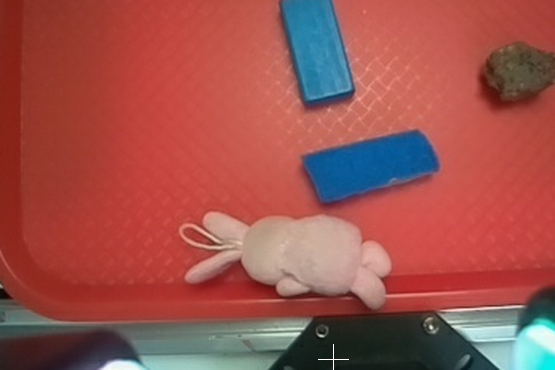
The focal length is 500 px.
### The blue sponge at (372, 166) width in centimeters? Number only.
2.9

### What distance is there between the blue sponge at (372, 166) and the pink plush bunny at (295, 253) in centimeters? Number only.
6.6

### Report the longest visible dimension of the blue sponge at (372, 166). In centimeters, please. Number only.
7.1

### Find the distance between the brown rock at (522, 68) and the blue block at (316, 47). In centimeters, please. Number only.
11.6

